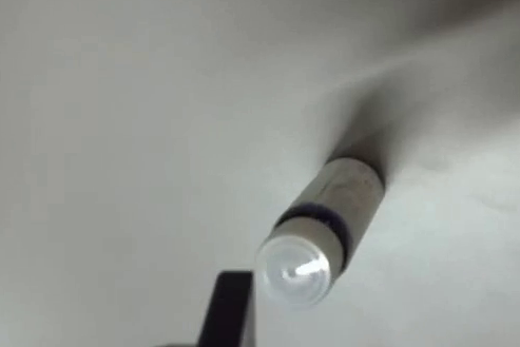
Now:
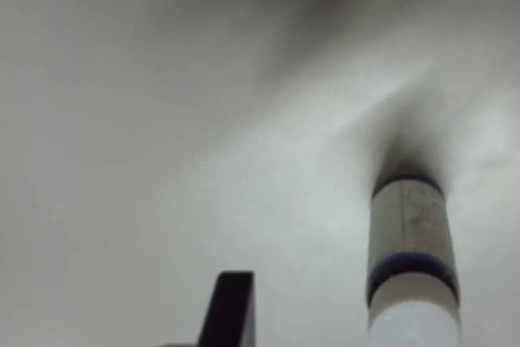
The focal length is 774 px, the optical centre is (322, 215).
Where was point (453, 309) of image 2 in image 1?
[336, 260]
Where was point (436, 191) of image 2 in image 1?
[376, 175]
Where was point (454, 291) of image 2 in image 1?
[345, 246]
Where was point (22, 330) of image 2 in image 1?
out of view
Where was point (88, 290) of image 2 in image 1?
[59, 193]
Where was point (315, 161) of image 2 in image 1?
[279, 125]
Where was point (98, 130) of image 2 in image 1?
[101, 51]
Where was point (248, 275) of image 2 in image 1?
on the gripper
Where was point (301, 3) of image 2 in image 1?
out of view
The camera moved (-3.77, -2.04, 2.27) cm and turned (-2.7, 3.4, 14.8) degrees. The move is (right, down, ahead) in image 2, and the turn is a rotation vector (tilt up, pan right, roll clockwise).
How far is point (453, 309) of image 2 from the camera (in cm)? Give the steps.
In image 1: (336, 260)
Lens distortion: small
Corrected for the turn = (336, 260) rotated by (2.7, -3.4, -14.8) degrees = (297, 225)
Shift in x = 297 - 453 = -156 px
Pixels from centre = 297 - 322 = -25 px
Depth = (focal length × move right - pixels from centre × move ahead) / shift = (774 × (-3.77) - (-25) × 2.27) / (-156) = (-2917.98 - (-56.75)) / (-156) = -2861.23 / (-156) = 18.3 cm
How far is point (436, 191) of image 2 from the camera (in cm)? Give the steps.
In image 1: (376, 175)
Lens distortion: small
Corrected for the turn = (376, 175) rotated by (2.7, -3.4, -14.8) degrees = (314, 132)
Shift in x = 314 - 436 = -122 px
Pixels from centre = 314 - 322 = -8 px
Depth = (focal length × move right - pixels from centre × move ahead) / shift = (774 × (-3.77) - (-8) × 2.27) / (-122) = (-2917.98 - (-18.16)) / (-122) = -2899.82 / (-122) = 23.8 cm
